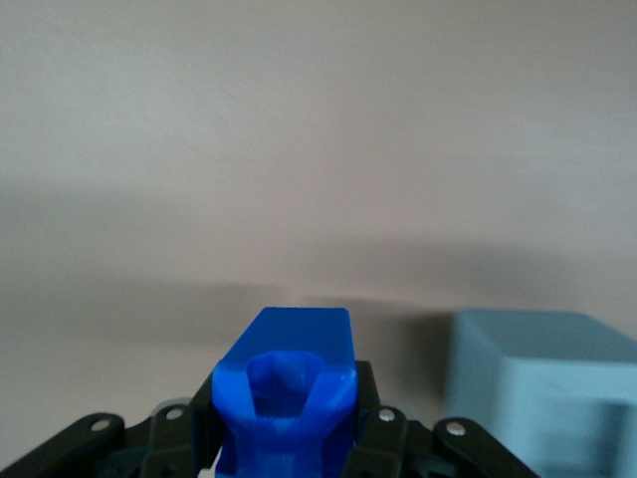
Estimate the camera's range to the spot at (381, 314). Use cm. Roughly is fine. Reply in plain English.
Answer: The depth at the spot at (381, 314) is 28 centimeters.
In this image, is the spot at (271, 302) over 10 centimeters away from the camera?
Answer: yes
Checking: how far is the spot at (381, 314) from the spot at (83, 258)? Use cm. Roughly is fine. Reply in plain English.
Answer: A straight line from the spot at (381, 314) to the spot at (83, 258) would be 21 centimeters long.
